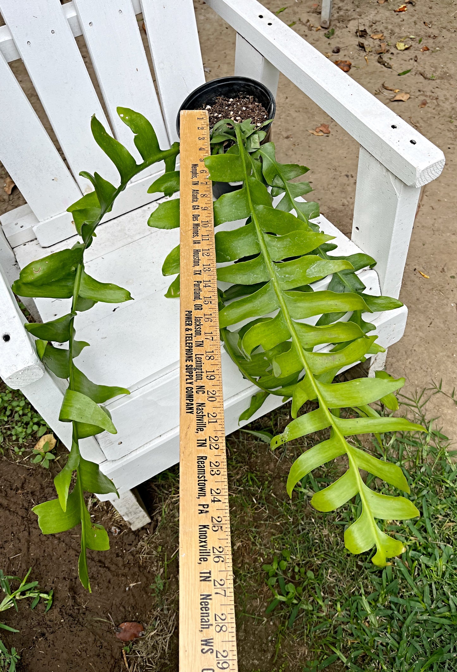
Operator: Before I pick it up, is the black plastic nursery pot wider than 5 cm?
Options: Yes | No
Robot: Yes
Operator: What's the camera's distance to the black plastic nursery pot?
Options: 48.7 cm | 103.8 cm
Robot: 103.8 cm
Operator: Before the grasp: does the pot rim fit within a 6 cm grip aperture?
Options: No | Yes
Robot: No
